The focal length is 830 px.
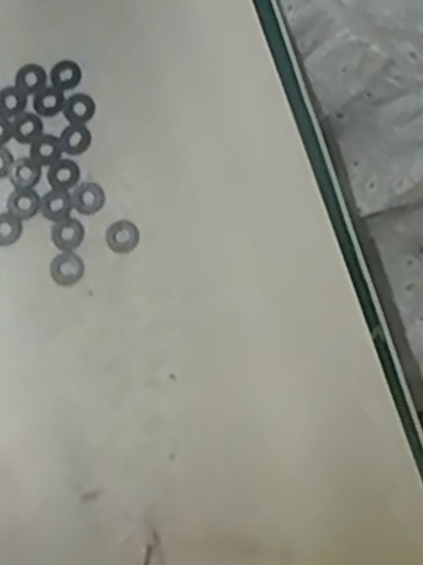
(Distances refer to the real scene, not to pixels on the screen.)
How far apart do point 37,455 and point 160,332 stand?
0.051 m

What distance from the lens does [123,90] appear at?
10.78 inches

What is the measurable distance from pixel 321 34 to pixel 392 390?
0.137 m

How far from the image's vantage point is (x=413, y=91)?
0.303 meters

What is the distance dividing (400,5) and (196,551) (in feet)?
0.612

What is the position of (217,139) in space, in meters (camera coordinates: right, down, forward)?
(0.002, -0.047, 0.270)

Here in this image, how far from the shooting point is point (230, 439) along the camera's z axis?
0.867 ft

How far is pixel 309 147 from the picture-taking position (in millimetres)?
272

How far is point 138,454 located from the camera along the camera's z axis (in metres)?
0.264

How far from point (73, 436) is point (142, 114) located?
0.340 feet

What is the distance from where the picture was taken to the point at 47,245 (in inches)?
10.68

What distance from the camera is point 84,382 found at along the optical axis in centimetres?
26.6

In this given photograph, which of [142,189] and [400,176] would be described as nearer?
[142,189]

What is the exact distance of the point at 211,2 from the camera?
0.279 meters

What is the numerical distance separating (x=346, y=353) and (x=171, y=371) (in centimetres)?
5.5

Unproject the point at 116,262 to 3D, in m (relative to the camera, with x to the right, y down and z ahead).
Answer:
(-0.031, -0.007, 0.270)

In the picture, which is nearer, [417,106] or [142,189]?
[142,189]

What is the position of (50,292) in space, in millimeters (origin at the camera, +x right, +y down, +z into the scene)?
(-51, 2, 269)

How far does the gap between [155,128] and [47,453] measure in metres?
0.106

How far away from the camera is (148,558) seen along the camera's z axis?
0.257m
